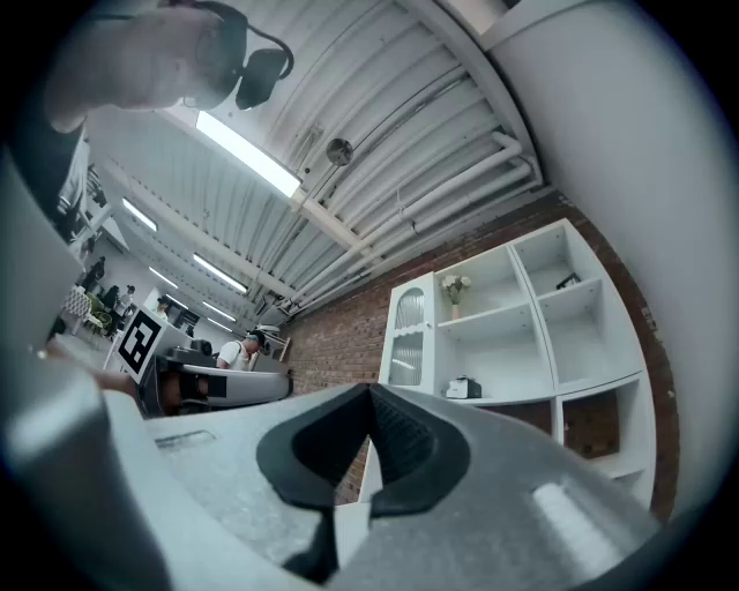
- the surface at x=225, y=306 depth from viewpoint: 506.5cm
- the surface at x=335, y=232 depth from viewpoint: 192.2cm
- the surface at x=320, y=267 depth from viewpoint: 283.7cm
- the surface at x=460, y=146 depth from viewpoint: 111.9cm
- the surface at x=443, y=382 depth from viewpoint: 67.1cm
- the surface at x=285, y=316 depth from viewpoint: 389.7cm
